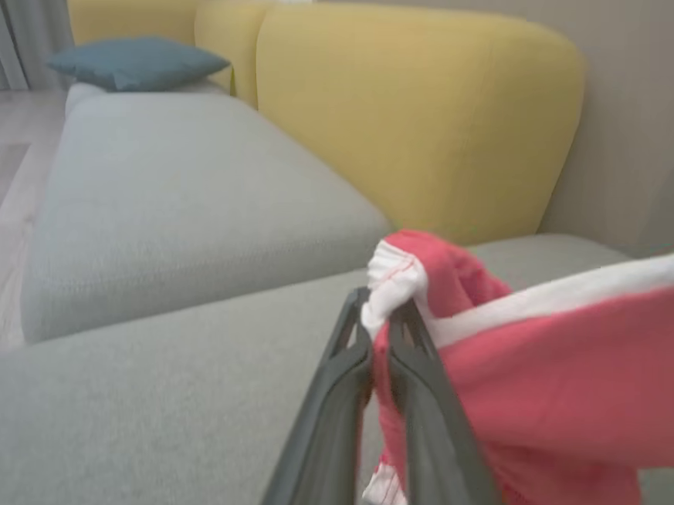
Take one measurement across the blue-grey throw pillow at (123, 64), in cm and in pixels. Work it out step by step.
Physical size ≈ 64.9 cm
Opposite edges: (47, 64), (229, 64)
Apparent size = 229 - 47 = 182 px
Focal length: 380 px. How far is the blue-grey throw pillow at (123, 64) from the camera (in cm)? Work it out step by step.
Distance = focal length × physical size / apparent size = 380 × 64.9 / 182 = 135.5 cm
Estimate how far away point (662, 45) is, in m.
0.59
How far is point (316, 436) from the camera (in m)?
0.06
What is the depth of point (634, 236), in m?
0.69
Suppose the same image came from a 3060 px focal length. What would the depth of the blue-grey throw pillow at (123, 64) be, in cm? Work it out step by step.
Distance = focal length × physical size / apparent size = 3060 × 64.9 / 182 = 1091.2 cm
